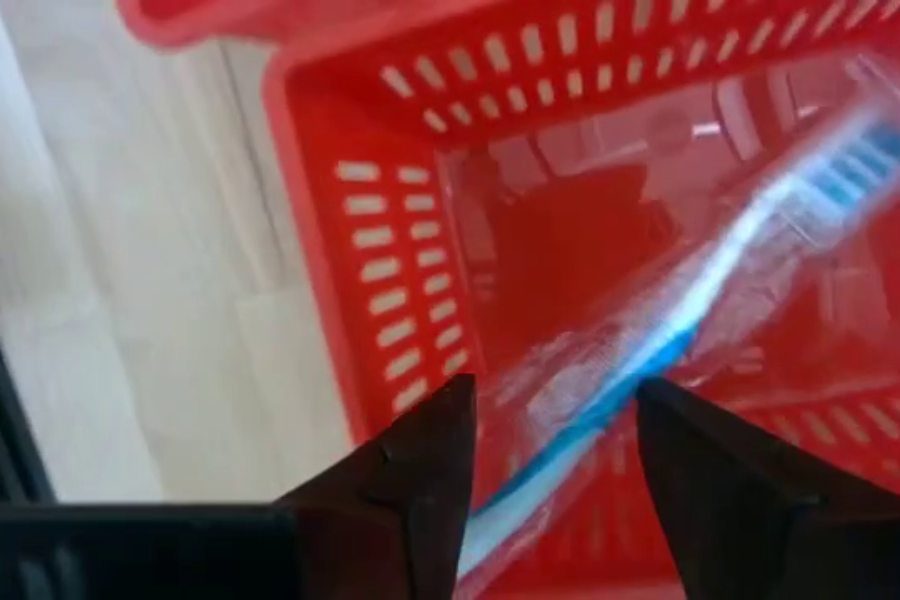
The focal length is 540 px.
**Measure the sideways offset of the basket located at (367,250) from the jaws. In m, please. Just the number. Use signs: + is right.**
-0.040

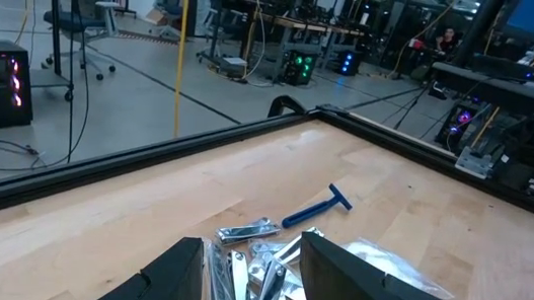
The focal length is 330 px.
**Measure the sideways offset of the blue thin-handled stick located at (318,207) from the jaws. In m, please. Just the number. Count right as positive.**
0.108

